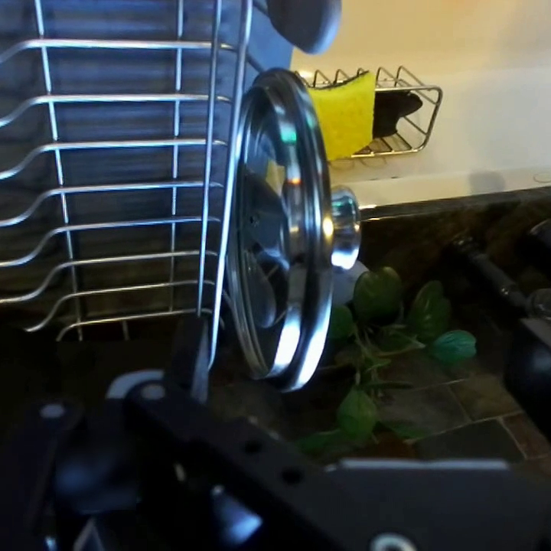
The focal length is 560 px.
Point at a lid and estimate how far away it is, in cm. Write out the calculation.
Pixel: (294, 236)
Endpoints: (283, 389), (304, 87)
Size in the image = sqrt((304 - 283)**2 + (389 - 87)**2) = 303 px
Real size ~ 12.9 cm
Distance from the camera = focal length * real size / size in the image = 560 * 12.9 / 303 = 23.8 cm
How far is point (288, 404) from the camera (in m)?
0.529
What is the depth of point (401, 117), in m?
0.553
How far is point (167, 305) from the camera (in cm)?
45.8
